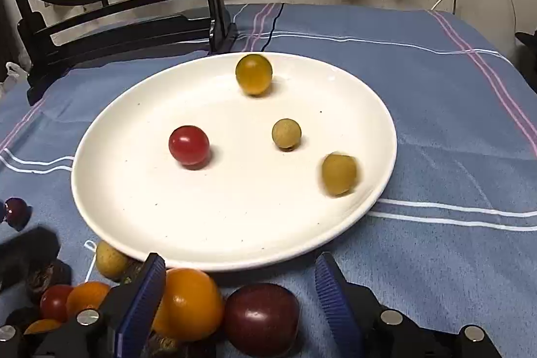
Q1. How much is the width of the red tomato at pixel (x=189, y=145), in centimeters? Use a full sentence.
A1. Side to side, the width of the red tomato at pixel (x=189, y=145) is about 3.0 centimeters.

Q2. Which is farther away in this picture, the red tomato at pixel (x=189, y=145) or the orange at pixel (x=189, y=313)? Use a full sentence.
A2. Of the red tomato at pixel (x=189, y=145) and the orange at pixel (x=189, y=313), the camera is farther from the red tomato.

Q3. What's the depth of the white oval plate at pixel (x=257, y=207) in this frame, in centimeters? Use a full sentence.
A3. The distance between the lens and the white oval plate at pixel (x=257, y=207) is 20.1 centimeters.

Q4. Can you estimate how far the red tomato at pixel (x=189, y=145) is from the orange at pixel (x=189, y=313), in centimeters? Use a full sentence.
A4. The red tomato at pixel (x=189, y=145) lies at a distance from the orange at pixel (x=189, y=313) of about 13.1 centimeters.

